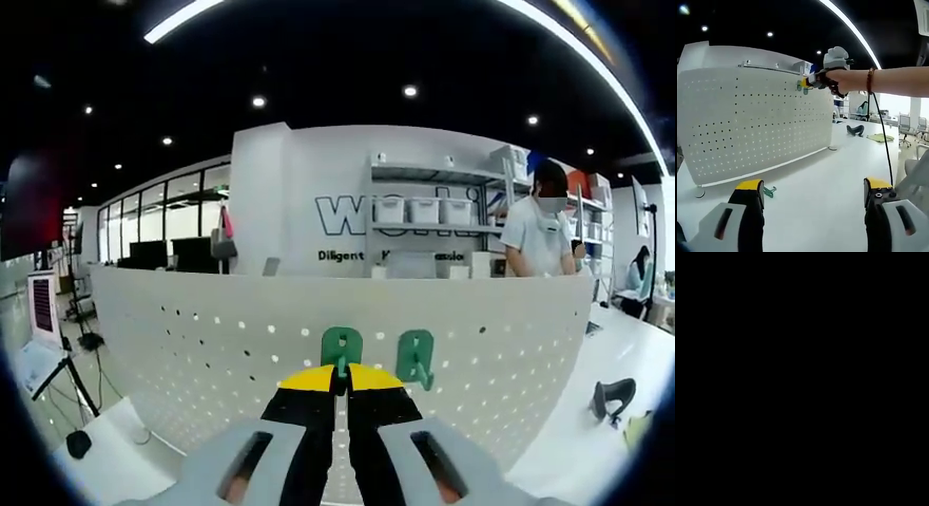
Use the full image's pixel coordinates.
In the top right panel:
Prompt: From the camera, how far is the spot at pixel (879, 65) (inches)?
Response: About 107.7 inches.

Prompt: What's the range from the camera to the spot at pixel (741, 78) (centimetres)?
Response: About 28.6 centimetres.

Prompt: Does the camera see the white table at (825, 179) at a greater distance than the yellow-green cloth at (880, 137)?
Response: No.

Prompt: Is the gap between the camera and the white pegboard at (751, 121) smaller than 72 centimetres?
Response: Yes.

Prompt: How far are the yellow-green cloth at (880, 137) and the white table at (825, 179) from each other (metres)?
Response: About 0.749 metres.

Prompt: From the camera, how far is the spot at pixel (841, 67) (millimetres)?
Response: About 272 millimetres.

